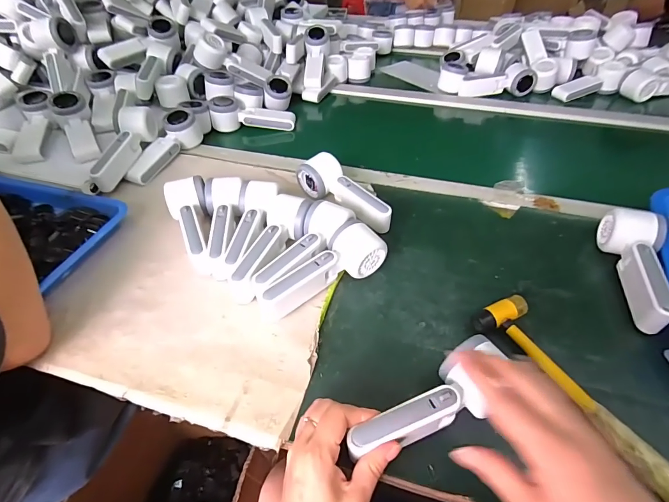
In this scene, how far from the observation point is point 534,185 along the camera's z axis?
87.02 inches

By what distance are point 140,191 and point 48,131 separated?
8.69 inches

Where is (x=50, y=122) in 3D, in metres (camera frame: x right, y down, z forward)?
(-0.515, -0.232, 0.667)

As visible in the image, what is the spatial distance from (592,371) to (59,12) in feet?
3.734

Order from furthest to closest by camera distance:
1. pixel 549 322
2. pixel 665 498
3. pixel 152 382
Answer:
pixel 549 322 → pixel 152 382 → pixel 665 498

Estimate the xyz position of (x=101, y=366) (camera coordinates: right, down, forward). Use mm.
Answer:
(-248, 122, 391)

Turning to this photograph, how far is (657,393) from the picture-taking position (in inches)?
14.26

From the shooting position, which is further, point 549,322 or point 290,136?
point 290,136

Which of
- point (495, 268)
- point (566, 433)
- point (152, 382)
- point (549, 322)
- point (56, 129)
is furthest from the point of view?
point (56, 129)

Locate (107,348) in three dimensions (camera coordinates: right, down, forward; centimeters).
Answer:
(-25.0, 10.7, 40.6)

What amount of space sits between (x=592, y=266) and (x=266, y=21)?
871mm

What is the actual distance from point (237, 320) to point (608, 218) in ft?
1.613

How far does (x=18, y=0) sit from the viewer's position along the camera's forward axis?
0.790m

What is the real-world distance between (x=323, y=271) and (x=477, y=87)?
2.201 ft

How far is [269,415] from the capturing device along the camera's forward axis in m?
0.352

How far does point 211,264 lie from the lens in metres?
0.446

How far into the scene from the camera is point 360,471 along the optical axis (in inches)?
11.17

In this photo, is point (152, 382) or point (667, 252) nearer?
point (152, 382)

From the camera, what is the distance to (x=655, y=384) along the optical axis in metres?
0.370

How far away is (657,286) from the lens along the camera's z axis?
1.305 feet

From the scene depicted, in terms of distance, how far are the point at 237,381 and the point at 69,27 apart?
0.789m

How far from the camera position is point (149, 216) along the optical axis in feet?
1.851

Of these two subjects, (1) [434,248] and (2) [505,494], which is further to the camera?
(1) [434,248]
